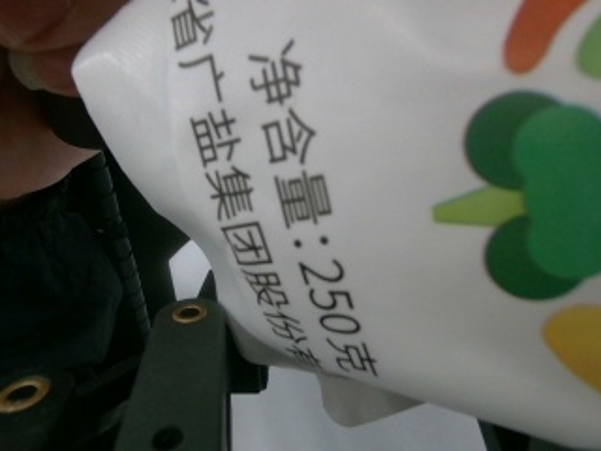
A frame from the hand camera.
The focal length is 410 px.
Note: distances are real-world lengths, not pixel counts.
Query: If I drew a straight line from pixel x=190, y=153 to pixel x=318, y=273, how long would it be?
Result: 2.8 centimetres.
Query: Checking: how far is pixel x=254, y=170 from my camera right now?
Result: 6.3 centimetres.
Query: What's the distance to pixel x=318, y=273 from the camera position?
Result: 6.4 centimetres.
